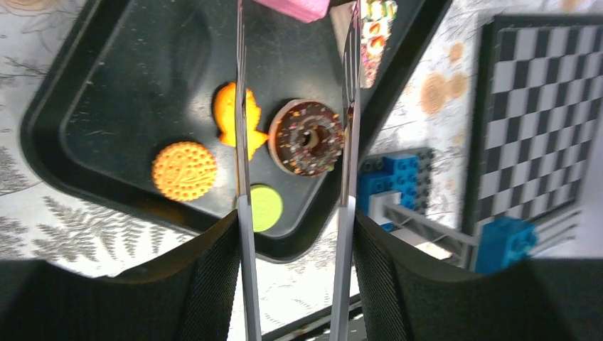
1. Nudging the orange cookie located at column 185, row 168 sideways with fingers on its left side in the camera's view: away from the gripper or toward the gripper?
toward the gripper
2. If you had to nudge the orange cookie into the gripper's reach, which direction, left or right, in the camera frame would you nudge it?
right
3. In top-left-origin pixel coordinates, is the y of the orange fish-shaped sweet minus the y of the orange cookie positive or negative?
negative
